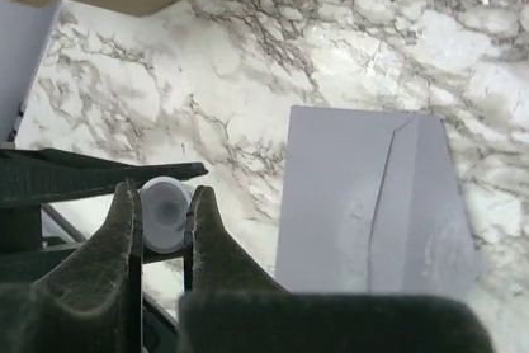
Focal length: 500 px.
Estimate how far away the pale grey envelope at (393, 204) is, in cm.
41.2
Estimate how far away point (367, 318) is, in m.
0.032
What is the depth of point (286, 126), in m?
0.468
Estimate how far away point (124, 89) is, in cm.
58.6
